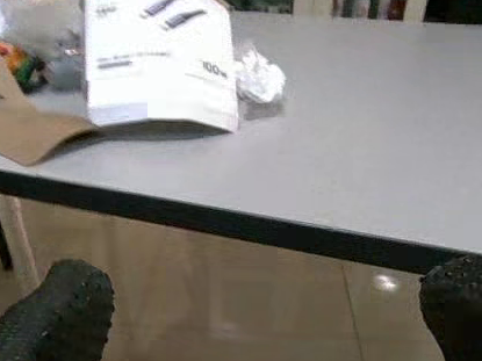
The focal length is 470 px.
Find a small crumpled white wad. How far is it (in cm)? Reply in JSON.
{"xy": [261, 76], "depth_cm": 32.9}
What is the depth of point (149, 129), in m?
0.308
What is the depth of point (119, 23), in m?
0.307
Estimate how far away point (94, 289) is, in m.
0.090
